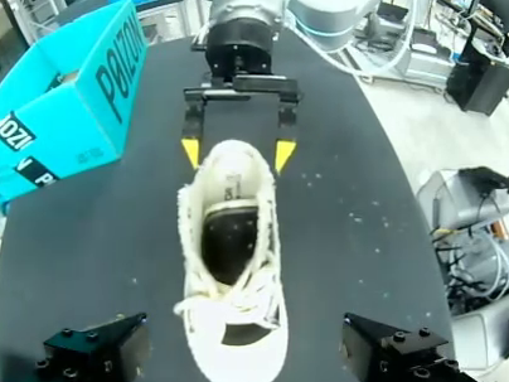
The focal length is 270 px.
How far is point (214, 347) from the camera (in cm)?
19.6
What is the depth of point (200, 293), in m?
0.197
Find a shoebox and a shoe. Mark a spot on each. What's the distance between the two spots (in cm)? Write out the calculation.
Shoebox: at (53, 121), depth: about 26.2 cm
Shoe: at (232, 310), depth: about 19.4 cm
Difference in the image plane: about 31.2 cm
Depth difference = 26.2 - 19.4 = 6.8 cm
Distance = sqrt(difference in the image plane^2 + depth difference^2) = sqrt(31.2^2 + 6.8^2) = 31.9 cm
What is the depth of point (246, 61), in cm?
24.2
